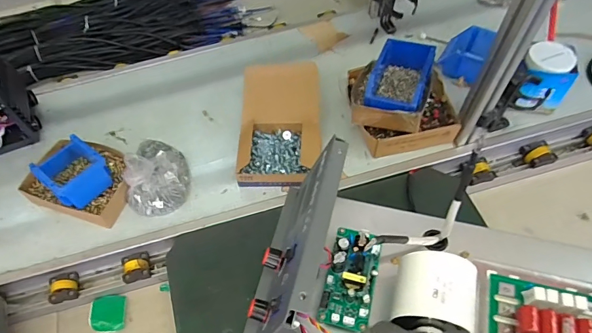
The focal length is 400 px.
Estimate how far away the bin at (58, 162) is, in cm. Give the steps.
Opposite edges: (56, 152), (94, 199)
True size ≈ 12.2 cm
Size in pixels = sqrt((94 - 56)^2 + (199 - 152)^2) = 60 px
Depth = focal length * true size / size in pixels = 400 * 12.2 / 60 = 81.3 cm
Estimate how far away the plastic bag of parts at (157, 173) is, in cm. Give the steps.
Opposite edges: (154, 140), (154, 217)
True size ≈ 15.7 cm
Size in pixels = 217 - 140 = 77 px
Depth = focal length * true size / size in pixels = 400 * 15.7 / 77 = 81.6 cm
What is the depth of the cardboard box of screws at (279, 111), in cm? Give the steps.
Opposite edges: (281, 63), (280, 186)
True size ≈ 25.9 cm
Size in pixels = sqrt((281 - 280)^2 + (186 - 63)^2) = 123 px
Depth = focal length * true size / size in pixels = 400 * 25.9 / 123 = 84.2 cm
